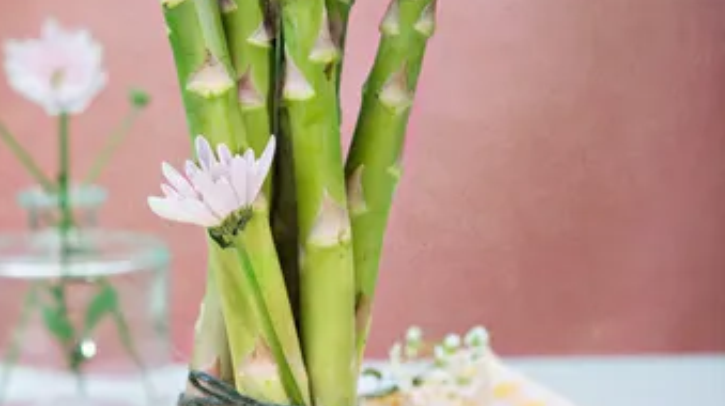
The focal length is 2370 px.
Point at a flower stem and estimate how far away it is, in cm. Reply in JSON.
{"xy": [300, 400], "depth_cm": 52.5}
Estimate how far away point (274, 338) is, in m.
0.522
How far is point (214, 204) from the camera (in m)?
0.502
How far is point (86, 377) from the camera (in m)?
0.753
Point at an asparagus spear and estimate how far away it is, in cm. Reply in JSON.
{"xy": [317, 137], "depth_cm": 52.7}
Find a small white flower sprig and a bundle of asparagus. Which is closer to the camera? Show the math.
Small white flower sprig: at (435, 366), depth ~ 72.2 cm
Bundle of asparagus: at (309, 186), depth ~ 52.9 cm
Compare the depths: 52.9 < 72.2
Closer to the camera: bundle of asparagus
